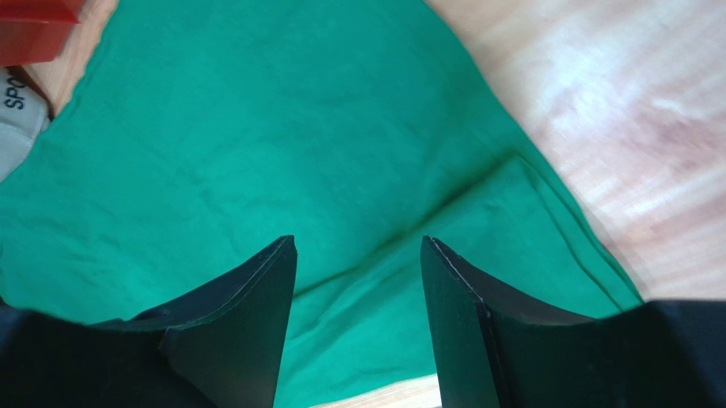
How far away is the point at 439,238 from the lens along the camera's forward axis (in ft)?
0.75

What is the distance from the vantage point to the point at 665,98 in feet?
0.55

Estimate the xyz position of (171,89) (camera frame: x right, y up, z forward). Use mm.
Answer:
(-134, 81, 261)

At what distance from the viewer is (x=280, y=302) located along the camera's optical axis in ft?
0.40

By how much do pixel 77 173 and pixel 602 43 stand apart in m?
0.40

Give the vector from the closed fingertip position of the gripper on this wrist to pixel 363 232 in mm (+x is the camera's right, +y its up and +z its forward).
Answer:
(4, -3, 101)

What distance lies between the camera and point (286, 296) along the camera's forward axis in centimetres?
13.1

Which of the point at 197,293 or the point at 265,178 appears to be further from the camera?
the point at 265,178

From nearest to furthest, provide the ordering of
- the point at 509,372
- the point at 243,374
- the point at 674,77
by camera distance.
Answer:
1. the point at 509,372
2. the point at 243,374
3. the point at 674,77

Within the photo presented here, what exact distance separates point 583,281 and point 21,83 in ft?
1.47

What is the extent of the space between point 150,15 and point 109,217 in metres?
0.19

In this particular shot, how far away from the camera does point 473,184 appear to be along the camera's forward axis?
21.2 cm

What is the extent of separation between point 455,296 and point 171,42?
0.830ft

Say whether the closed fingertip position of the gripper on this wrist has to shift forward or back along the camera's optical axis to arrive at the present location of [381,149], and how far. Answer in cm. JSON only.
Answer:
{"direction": "forward", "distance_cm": 7.3}

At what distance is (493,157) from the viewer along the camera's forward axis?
0.658ft

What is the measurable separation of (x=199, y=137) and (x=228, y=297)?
215mm

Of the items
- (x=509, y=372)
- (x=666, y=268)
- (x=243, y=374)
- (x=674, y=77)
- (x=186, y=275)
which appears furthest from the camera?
(x=186, y=275)

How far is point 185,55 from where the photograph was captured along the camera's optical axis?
0.25 m

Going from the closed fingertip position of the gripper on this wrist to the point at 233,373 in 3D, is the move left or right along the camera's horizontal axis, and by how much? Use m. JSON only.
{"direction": "left", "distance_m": 0.026}

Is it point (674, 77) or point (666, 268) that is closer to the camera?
point (674, 77)

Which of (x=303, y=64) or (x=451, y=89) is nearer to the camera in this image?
(x=451, y=89)

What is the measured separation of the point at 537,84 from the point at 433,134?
58 millimetres

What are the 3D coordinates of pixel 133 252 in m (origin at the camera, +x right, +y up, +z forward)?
(-0.213, -0.047, 0.342)

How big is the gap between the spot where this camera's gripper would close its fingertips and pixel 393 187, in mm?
88

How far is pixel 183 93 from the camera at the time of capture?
0.26 metres

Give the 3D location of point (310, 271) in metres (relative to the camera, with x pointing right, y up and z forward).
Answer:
(-0.036, -0.052, 0.278)

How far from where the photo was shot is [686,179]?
0.576ft
